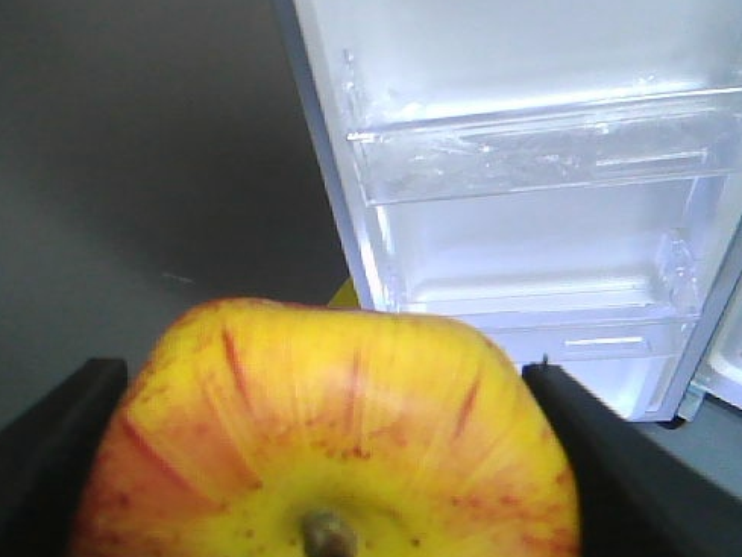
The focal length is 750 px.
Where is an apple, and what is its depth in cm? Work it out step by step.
Location: (304, 460)
Edges: (97, 457), (565, 457)
Span in pixels = 565 - 97 = 468 px
True span: about 5.9 cm
Depth = focal length * true span / span in pixels = 750 * 5.9 / 468 = 9.5 cm
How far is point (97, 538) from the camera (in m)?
0.089
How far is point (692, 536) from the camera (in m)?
0.073
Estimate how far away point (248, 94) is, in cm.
164.7
